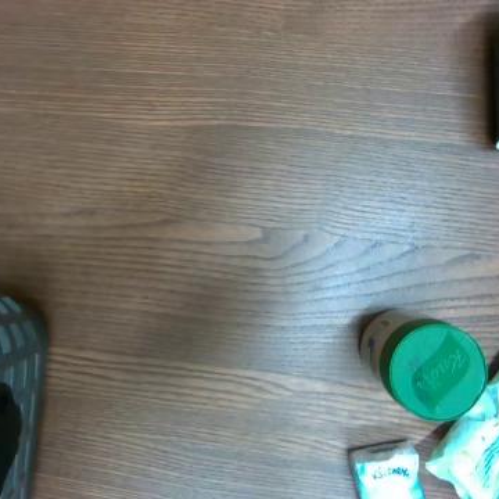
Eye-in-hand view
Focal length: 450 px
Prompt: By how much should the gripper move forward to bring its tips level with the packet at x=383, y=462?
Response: 17.3 centimeters

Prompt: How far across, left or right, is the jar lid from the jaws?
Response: right by 13.1 centimeters

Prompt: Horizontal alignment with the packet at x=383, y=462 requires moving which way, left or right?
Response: right

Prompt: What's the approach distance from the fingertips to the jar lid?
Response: 16.2 centimeters

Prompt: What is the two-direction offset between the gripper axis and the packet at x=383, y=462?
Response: right by 11.5 centimeters, down by 23.3 centimeters

